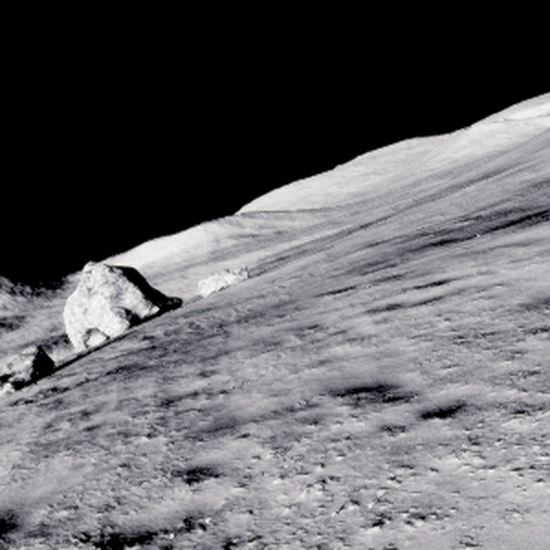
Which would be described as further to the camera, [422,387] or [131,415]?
[131,415]

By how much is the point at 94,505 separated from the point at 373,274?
9.20 metres

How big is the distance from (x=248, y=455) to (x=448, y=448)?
197cm

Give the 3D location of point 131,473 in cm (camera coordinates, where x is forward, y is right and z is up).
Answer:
(619, -157, -216)

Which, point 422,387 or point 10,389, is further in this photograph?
point 10,389

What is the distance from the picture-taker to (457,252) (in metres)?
12.3

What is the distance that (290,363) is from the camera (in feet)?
27.6

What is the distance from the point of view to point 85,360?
72.7 ft

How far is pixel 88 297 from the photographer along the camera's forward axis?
40204 mm

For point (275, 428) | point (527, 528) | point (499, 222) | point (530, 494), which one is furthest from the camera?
point (499, 222)

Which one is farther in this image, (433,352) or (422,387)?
(433,352)

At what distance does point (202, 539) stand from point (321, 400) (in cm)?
244

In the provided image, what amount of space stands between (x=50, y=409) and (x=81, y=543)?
8.13 meters

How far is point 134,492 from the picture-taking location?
5.64 meters

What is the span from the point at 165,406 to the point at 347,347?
111 inches

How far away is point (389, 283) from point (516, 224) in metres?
3.50

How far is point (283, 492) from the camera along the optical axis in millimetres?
4589

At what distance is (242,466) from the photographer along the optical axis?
5.35m

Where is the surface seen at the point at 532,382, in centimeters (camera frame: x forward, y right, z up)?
(503, 213, -91)

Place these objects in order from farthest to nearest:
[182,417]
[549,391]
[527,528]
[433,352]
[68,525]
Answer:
[182,417]
[433,352]
[68,525]
[549,391]
[527,528]

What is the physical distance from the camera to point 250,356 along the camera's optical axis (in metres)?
9.76

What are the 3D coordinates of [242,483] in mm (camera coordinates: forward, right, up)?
(4999, -290, -1798)

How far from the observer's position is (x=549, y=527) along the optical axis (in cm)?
325
